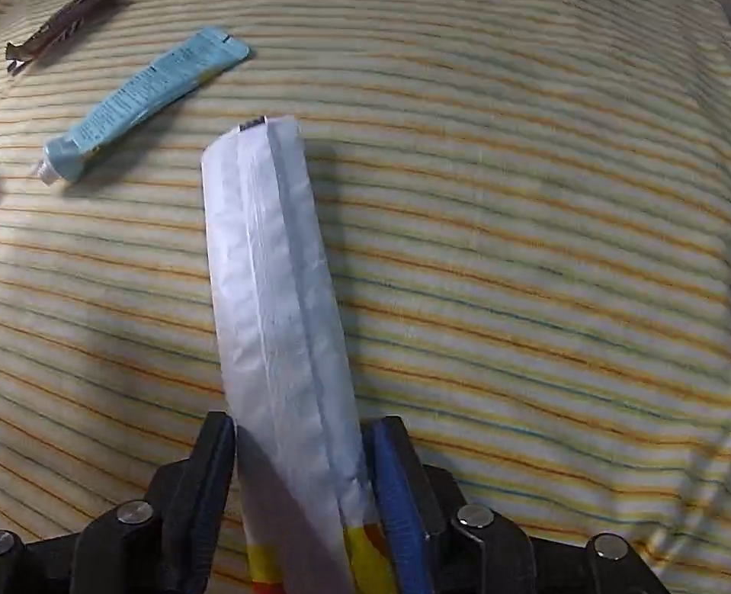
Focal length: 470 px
**quick check: point column 377, row 103 or point column 235, row 398 closer to cam?
(1) point column 377, row 103
(2) point column 235, row 398**
(2)

**Quick one: depth of point column 454, row 247?
(1) 66.6cm
(2) 139.9cm
(3) 15.1cm
(4) 31.7cm**
(3)

**What distance is point column 647, row 193 from the camera at?
(1) 21.7cm
(2) 30.5cm
(3) 15.5cm
(4) 42.9cm**
(3)

**How far away from the viewer does point column 185, row 176 sit?
(1) 26.7cm
(2) 10.7cm
(3) 16.9cm**
(3)

**how far apart point column 235, row 398 and point column 185, row 176
(1) 9.8cm
(2) 20.0cm**
(1)

**how much behind point column 356, row 444 is point column 200, row 364
(1) 8.3cm
(2) 3.4cm
(3) 13.1cm
(4) 5.3cm**
(2)

**Compute the norm of the vector from point column 454, row 247 to point column 647, row 193.
(1) 15.5cm
(2) 8.4cm
(3) 52.7cm
(4) 28.6cm**
(2)

